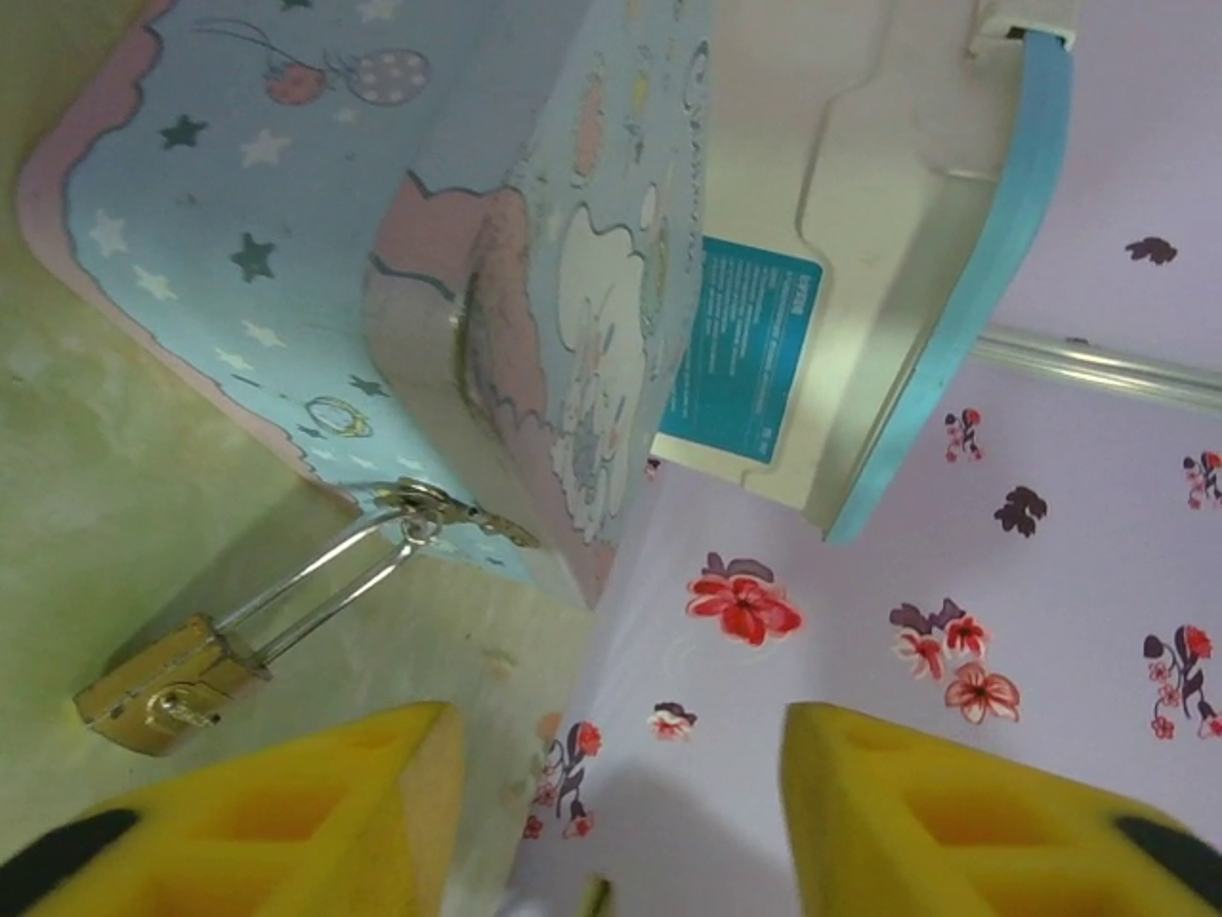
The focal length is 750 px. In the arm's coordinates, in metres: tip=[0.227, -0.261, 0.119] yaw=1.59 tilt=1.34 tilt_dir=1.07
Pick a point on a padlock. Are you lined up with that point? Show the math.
Padlock: pixel (172, 692)
Where the gripper would land if it went straight down: left of the image
Error right in the image: about -0.013 m, ignoring height (the point only appears right of the landing spot because of the viewpoint)
Error up in the image: about -0.050 m
Image right, in the arm's axes = (cos(yaw), sin(yaw)) = (cos(1.59), sin(1.59)) = (-0.019, 1.000)
Image up, in the arm's axes = (-sin(yaw), cos(yaw)) = (-1.000, -0.019)
Move = error right * image right + error up * image up = -0.013 * (-0.019, 1.000) + (-0.050) * (-1.000, -0.019) = (0.050, -0.012) m
Target = tip + move = (0.227, -0.261) + (0.050, -0.012) = (0.277, -0.273) m
Distance to move = sqrt(0.050^2 + (-0.012)^2) = 0.051 m
Lined up (within 0.02 m)? 0.051 >= 0.02, so no
